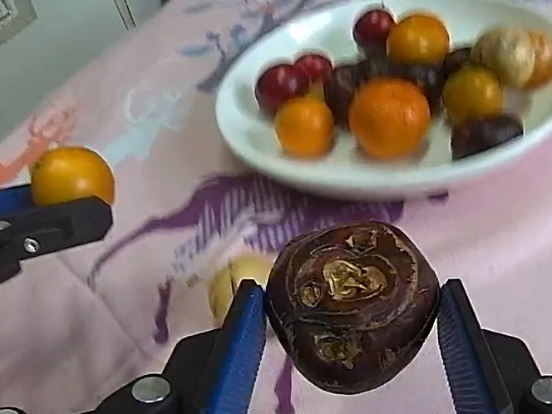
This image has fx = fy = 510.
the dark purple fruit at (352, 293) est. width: 39 mm
